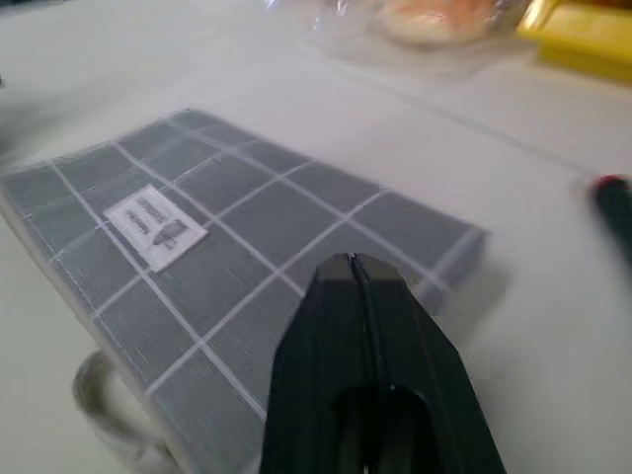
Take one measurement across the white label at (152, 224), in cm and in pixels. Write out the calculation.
Physical size ≈ 2.6 cm
Opposite edges: (131, 243), (176, 206)
Size in pixels = √((176 − 131)² + (243 − 206)²) = 58 px
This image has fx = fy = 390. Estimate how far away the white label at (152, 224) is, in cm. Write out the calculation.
Depth = focal length × physical size / size in pixels = 390 × 2.6 / 58 = 17.5 cm
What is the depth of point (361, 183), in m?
0.197
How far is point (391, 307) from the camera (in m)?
0.069
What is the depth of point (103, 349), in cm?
13.3
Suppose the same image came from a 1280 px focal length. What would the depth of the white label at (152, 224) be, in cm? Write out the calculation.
Depth = focal length × physical size / size in pixels = 1280 × 2.6 / 58 = 57.4 cm
